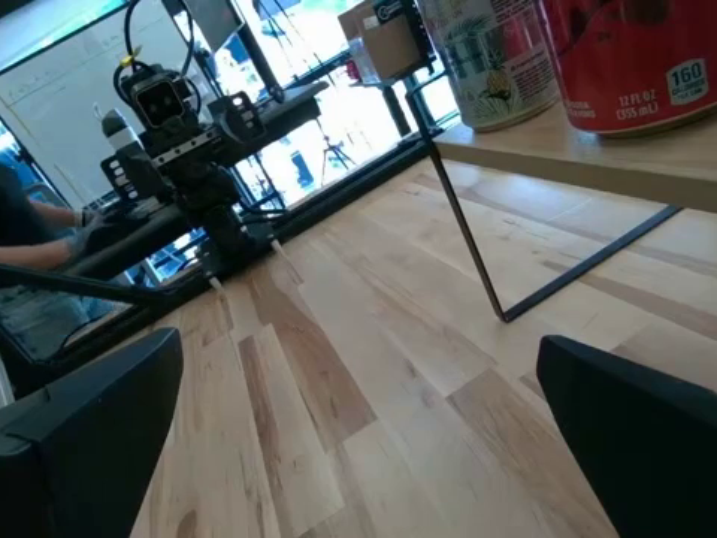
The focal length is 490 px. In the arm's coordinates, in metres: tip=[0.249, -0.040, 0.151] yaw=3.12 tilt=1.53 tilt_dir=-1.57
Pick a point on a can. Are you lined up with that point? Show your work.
Can: at (660, 59)
Spot straight below the gripper: below the image
Gap right in the image ≈ 0.118 m
Gap up in the image ≈ 0.084 m
Image right, in the arm's axes = (cos(yaw), sin(yaw)) = (cos(3.12), sin(3.12)) = (-1.000, 0.022)
Image up, in the arm's axes = (-sin(yaw), cos(yaw)) = (-0.022, -1.000)
Move = gap right × image right + gap up × image up = 0.118 × (-1.000, 0.022) + 0.084 × (-0.022, -1.000) = (-0.120, -0.081) m
Target = tip + move = (0.249, -0.040) + (-0.120, -0.081) = (0.129, -0.121) m
Distance to move = √((-0.120)² + (-0.081)²) = 0.145 m
Lined up (within 0.02 m)? 0.145 ≥ 0.02, so no
